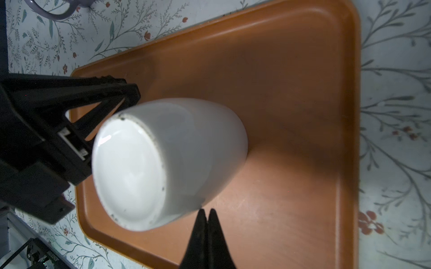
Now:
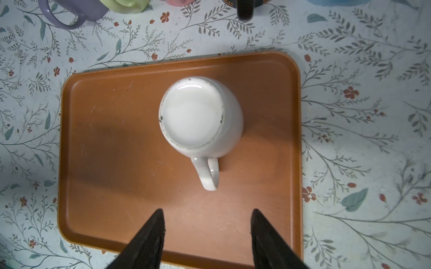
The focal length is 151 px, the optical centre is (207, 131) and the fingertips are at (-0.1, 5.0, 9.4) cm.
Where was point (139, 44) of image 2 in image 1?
[131, 23]
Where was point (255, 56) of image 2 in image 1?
[276, 6]
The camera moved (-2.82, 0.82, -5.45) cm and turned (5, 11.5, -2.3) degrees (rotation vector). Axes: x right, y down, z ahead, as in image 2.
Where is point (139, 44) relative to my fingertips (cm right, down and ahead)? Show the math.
In image 1: (131, 23)
Lens distortion: small
Without the rotation = (131, 23) rotated by (-5, -11.5, 2.3) degrees = (99, 26)
Parallax in x = 99 - 139 = -40 px
Pixels from centre = 99 - 207 = -108 px
Depth = (focal length * move right - pixels from centre * move ahead) / parallax = (151 * (-2.82) - (-108) * (-5.45)) / (-40) = (-425.82 - 588.6) / (-40) = -1014.42 / (-40) = 25.4 cm
Right of the camera ≈ -11.5 cm
Down from the camera ≈ -13.6 cm
From the fingertips = (right, down, depth) - fingertips = (-11.5, -13.6, 25.4) - (-0.1, 5.0, 9.4) = (-11.4, -18.6, 16.0) cm
If I closed now, would that point be between the fingertips? no
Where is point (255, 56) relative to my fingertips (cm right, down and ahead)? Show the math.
In image 1: (276, 6)
Lens distortion: small
Without the rotation = (276, 6) rotated by (-5, -11.5, 2.3) degrees = (243, 36)
Parallax in y = 36 - 56 = -20 px
Pixels from centre = 36 - 131 = -95 px
Depth = (focal length * move down - pixels from centre * move ahead) / parallax = (151 * 0.82 - (-95) * (-5.45)) / (-20) = (123.82 - 517.75) / (-20) = -393.93 / (-20) = 19.7 cm
Right of the camera ≈ 6.3 cm
Down from the camera ≈ -9.1 cm
From the fingertips = (right, down, depth) - fingertips = (6.3, -9.1, 19.7) - (-0.1, 5.0, 9.4) = (6.4, -14.1, 10.3) cm
If I closed now, would that point be between the fingertips? no
